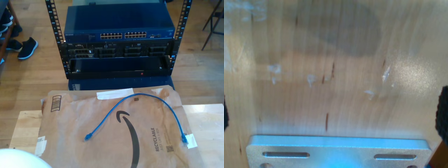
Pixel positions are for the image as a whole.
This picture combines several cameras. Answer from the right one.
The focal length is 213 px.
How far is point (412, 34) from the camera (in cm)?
11.8
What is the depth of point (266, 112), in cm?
14.2
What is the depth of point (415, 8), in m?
0.11
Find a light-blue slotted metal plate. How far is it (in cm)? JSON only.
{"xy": [339, 148], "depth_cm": 15.7}
